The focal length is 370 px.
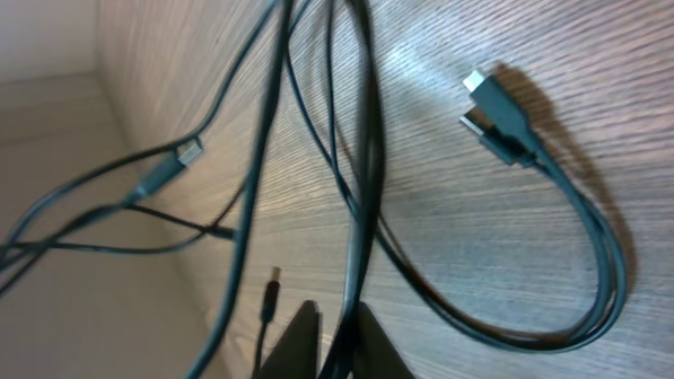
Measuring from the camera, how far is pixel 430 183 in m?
0.202

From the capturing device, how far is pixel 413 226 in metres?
0.224

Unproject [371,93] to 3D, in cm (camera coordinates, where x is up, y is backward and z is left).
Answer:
(5.5, -21.0, -2.0)

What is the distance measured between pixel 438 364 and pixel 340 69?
0.687ft

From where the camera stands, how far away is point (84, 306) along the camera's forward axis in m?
0.707

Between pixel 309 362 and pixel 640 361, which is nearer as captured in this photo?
pixel 309 362

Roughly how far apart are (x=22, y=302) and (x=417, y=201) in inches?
30.88

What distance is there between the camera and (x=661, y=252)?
13.3 cm

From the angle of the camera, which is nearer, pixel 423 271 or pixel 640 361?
pixel 640 361

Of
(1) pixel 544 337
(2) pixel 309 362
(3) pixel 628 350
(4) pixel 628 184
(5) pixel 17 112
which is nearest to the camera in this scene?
(2) pixel 309 362

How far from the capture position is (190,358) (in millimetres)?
801

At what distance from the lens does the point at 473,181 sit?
0.594 ft

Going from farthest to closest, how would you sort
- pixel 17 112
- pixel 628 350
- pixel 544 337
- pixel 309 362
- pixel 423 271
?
pixel 17 112
pixel 423 271
pixel 544 337
pixel 628 350
pixel 309 362

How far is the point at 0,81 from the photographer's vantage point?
674mm

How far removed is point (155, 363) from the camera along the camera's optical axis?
29.98 inches

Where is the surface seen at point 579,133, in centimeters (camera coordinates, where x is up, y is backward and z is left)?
(2.1, -13.9, -9.3)

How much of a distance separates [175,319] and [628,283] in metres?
0.837

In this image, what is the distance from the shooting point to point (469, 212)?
19.0cm

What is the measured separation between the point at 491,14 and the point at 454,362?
0.209 metres

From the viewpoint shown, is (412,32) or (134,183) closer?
(412,32)

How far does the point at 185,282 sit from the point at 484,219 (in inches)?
30.65

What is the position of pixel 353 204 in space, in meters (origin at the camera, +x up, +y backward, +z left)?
(-0.011, -0.258, -0.012)

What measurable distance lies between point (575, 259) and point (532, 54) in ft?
0.292
